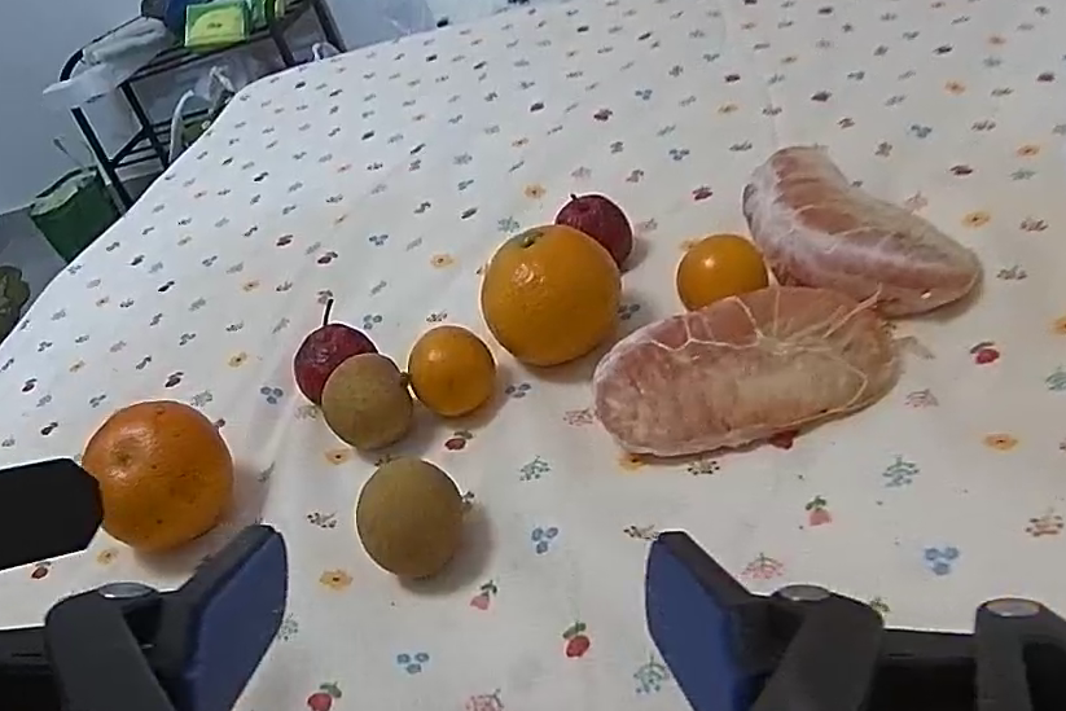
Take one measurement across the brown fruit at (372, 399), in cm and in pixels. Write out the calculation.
Physical size: about 2.5 cm
Edges: (329, 426), (404, 380)
Size in the image = sqrt((404 - 329)^2 + (426 - 380)^2) = 88 px
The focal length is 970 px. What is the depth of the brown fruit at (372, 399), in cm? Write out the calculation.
Distance from the camera = focal length * physical size / size in the image = 970 * 2.5 / 88 = 27.6 cm
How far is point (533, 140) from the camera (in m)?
0.399
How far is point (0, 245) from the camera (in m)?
2.697
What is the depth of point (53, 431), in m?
0.346
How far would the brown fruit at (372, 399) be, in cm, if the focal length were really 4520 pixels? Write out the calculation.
Distance from the camera = focal length * physical size / size in the image = 4520 * 2.5 / 88 = 128.4 cm
